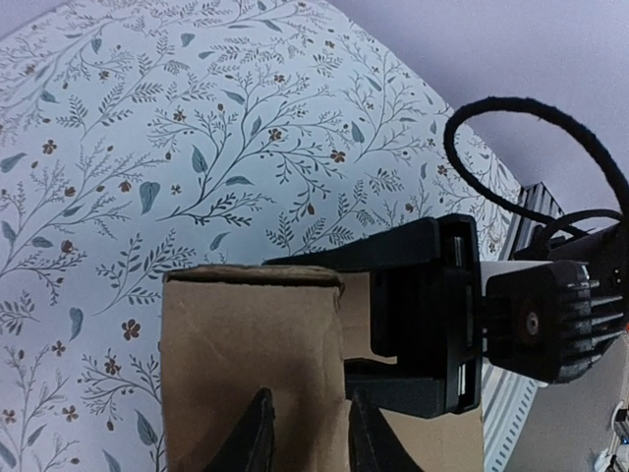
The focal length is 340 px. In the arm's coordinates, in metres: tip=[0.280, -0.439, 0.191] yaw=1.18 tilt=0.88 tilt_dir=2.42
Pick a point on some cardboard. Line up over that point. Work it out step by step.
Cardboard: at (247, 355)
Going straight down, the gripper lands at: (303, 401)
Error right in the picture ≈ -0.018 m
Error up in the picture ≈ 0.015 m
Picture right, in the arm's axes = (cos(yaw), sin(yaw)) = (cos(1.18), sin(1.18)) = (0.381, 0.925)
Picture up, in the arm's axes = (-sin(yaw), cos(yaw)) = (-0.925, 0.381)
Move = error right × picture right + error up × picture up = -0.018 × (0.381, 0.925) + 0.015 × (-0.925, 0.381) = (-0.021, -0.011) m
Target = tip + move = (0.280, -0.439) + (-0.021, -0.011) = (0.259, -0.450) m
Length of the move = √((-0.021)² + (-0.011)²) = 0.024 m
Lined up before the move (within 0.02 m)? 0.024 ≥ 0.02, so no
